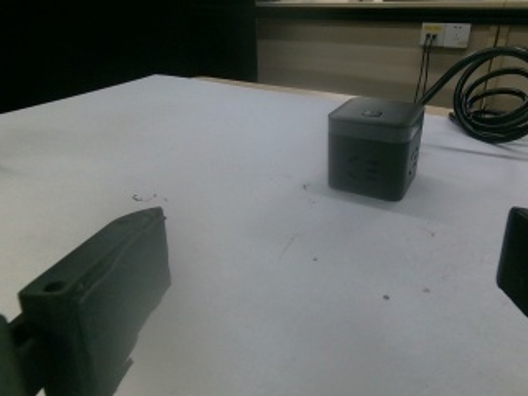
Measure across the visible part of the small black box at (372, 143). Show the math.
Physical span ≈ 7.5 cm
Edges: (366, 196), (378, 99)
Span in pixels = √((378 − 366)² + (196 − 99)²) = 98 px
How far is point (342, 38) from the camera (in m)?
1.53
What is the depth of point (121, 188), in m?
0.29
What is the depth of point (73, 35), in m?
0.84
